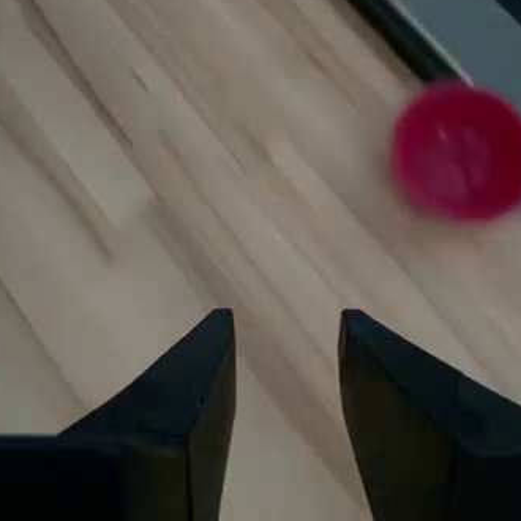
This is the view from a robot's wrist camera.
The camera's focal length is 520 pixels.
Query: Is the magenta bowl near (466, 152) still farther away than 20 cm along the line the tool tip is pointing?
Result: yes
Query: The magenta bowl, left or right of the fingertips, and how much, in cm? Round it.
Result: 17 cm to the right
